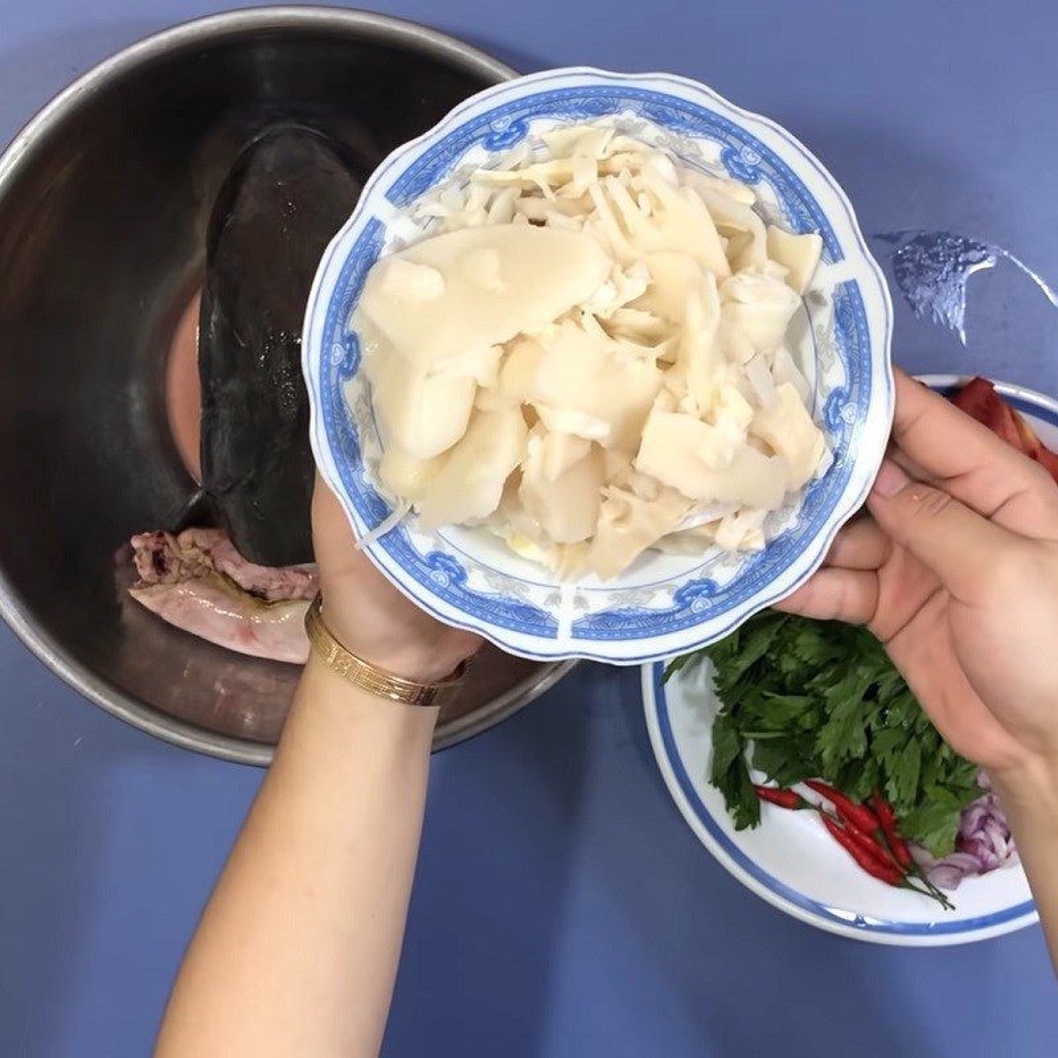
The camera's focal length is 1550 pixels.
### Tell me the width of the white bowl with vegetables at (601, 365) in the real world. Report lengths in millimeters. A rough figure will do. Number only.
196

### Tell me the width of the blue and white porcelain plate at (652, 582) in the real world. Report lengths in millimeters. A rough figure will do. Number only.
202

### Determine whether the white bowl with vegetables at (601, 365) or the gold bracelet at (369, 671) is closer to the camera.
white bowl with vegetables

### Distance between the white bowl with vegetables at (601, 365) and the red chili pepper at (861, 854) please
Report lengths in millimeters. A rough figure will do. Number only.
282

